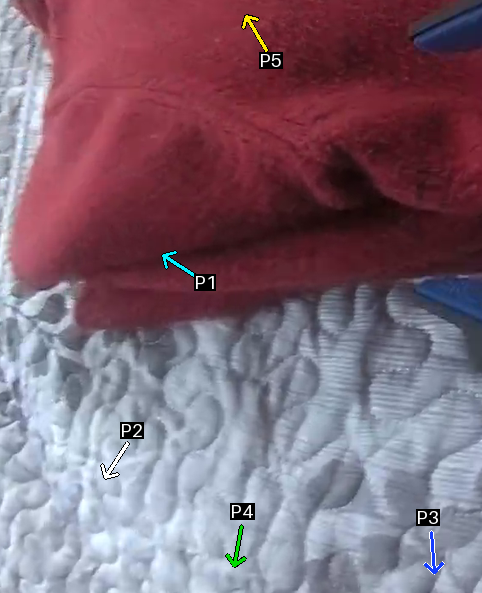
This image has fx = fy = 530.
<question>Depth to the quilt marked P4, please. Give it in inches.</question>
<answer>7.5 inches</answer>
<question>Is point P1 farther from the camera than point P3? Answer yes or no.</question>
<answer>yes</answer>
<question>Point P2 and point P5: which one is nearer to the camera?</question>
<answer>point P5</answer>
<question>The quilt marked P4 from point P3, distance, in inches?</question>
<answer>3.1 inches</answer>
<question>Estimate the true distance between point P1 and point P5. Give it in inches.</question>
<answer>3.6 inches</answer>
